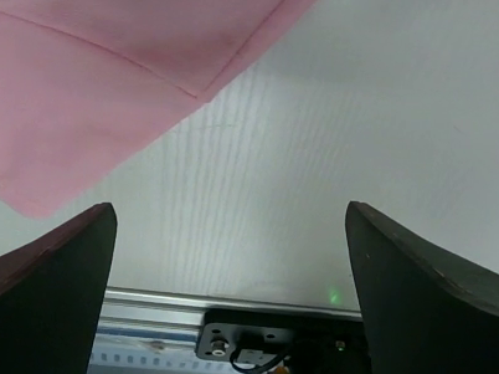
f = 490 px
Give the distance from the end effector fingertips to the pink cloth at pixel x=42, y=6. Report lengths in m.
Around 0.102 metres

